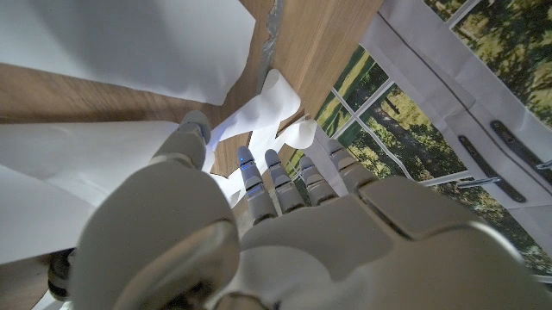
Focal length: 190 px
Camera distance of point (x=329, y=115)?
About 0.538 m

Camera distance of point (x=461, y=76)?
About 0.285 m

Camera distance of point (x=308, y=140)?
About 0.468 m

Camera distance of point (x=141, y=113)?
About 0.143 m

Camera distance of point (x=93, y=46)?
About 0.094 m

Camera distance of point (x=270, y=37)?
About 0.183 m

